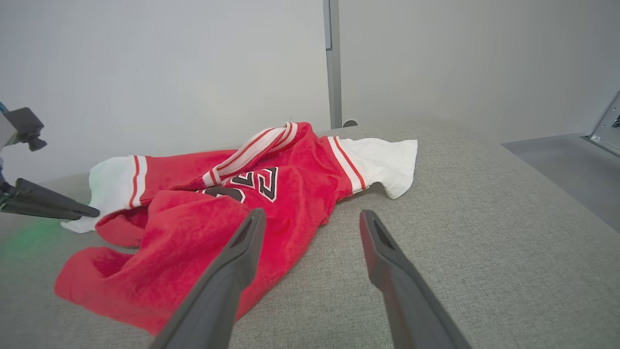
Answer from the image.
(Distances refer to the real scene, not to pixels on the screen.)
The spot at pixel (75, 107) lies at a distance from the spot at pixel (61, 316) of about 500 mm.
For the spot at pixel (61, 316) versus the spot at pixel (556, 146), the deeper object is the spot at pixel (556, 146).
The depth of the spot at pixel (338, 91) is 577 mm.
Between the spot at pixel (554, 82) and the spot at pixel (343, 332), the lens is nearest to the spot at pixel (343, 332).
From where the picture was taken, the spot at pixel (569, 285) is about 169 mm away.
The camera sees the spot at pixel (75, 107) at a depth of 502 mm.
